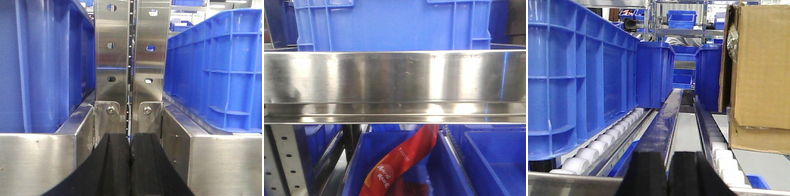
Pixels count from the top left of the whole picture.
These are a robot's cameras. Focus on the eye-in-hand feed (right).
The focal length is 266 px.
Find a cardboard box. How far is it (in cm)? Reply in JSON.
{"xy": [786, 69], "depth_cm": 33.8}
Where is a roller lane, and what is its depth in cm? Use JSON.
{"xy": [602, 142], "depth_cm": 39.3}
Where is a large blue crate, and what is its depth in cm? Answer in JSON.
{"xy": [559, 69], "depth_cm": 28.0}
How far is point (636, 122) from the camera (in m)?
0.589
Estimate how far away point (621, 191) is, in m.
0.085
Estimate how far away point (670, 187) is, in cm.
8.9
